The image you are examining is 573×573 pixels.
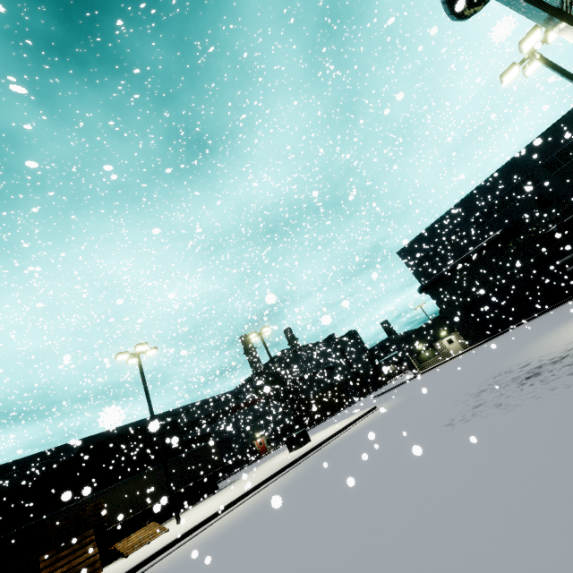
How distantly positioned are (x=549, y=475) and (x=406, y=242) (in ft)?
16.1

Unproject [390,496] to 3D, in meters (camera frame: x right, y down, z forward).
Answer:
(1.85, 3.72, 5.07)

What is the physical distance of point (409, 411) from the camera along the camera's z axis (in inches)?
522

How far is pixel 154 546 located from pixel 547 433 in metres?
14.6

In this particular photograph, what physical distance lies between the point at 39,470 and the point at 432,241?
4676cm

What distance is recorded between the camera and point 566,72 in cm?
1124

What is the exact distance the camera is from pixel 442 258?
1437 inches

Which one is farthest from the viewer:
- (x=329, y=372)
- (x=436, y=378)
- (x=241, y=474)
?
(x=329, y=372)

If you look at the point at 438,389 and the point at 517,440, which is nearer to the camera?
the point at 517,440

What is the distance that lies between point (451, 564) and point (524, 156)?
40557 millimetres

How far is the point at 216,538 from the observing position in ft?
29.0

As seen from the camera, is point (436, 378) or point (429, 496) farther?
point (436, 378)

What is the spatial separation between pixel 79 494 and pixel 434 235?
1761 inches

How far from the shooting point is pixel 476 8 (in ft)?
43.1

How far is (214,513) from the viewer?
12047 mm

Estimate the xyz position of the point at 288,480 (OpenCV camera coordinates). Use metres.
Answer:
(0.10, 8.26, 12.21)

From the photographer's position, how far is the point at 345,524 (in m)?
4.94

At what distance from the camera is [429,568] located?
287 centimetres

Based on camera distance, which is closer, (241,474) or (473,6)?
(473,6)

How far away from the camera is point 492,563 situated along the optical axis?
2.53 metres

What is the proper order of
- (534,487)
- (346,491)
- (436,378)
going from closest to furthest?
(534,487)
(346,491)
(436,378)

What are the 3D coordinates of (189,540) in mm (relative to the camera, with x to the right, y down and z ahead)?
(-3634, 9496, 10719)

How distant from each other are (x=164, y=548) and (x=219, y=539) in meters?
3.78
